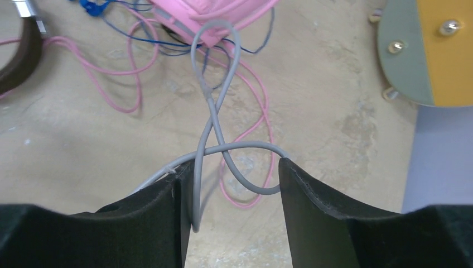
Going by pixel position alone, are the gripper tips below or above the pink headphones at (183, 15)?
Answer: The gripper tips appear below the pink headphones at (183, 15) in the frame.
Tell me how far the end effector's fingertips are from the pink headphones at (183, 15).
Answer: 19.4 cm.
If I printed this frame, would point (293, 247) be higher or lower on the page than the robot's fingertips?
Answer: Point (293, 247) is lower in the frame.
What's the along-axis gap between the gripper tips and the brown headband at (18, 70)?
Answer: It's 14.0 cm.
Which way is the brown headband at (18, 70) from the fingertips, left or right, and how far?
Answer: From here, 24.2 cm to the left.
